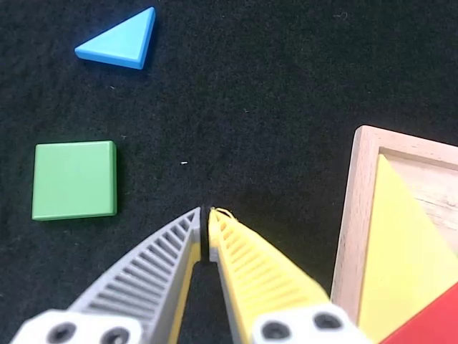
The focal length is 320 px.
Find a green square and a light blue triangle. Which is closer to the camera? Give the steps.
Green square: pixel (75, 180), depth ~ 15.1 cm
Light blue triangle: pixel (122, 42), depth ~ 17.1 cm
Comparison: 15.1 < 17.1
Closer to the camera: green square
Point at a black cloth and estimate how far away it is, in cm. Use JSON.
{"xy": [286, 71], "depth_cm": 18.0}
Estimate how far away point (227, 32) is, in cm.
18.3
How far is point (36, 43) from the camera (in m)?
0.18
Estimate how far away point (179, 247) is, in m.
0.11
